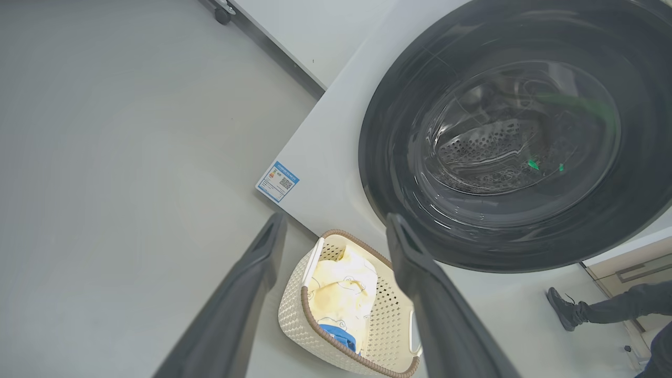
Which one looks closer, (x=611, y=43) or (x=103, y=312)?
(x=611, y=43)

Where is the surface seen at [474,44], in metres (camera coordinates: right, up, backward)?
(0.187, 0.184, -0.341)

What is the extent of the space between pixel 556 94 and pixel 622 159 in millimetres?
136

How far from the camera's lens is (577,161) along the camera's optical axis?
403 mm

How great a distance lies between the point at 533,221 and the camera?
1.551 ft

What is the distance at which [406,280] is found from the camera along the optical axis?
83 millimetres

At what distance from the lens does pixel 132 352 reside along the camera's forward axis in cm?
36.9

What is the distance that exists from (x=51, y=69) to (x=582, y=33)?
92.9 cm

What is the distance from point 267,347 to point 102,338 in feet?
0.847

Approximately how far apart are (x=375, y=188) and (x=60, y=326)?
20.56 inches

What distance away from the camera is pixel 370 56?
0.369 metres

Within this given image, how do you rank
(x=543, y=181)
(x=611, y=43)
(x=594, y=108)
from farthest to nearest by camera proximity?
(x=543, y=181), (x=594, y=108), (x=611, y=43)

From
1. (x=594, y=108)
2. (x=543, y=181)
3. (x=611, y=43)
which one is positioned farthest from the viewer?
(x=543, y=181)

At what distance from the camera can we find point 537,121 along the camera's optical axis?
0.414 meters

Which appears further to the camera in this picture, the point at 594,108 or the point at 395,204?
the point at 395,204

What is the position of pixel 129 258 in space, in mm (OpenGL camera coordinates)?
(-351, -131, -435)

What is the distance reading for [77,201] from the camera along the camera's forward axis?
0.429 meters

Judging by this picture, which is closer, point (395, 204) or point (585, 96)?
point (585, 96)

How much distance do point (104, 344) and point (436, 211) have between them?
58.7 cm

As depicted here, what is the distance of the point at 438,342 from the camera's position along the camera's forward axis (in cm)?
6.2

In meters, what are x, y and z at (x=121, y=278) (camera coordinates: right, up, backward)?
(-0.348, -0.158, -0.411)

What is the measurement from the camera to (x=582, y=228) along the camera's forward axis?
1.392 feet

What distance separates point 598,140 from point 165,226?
0.738 m
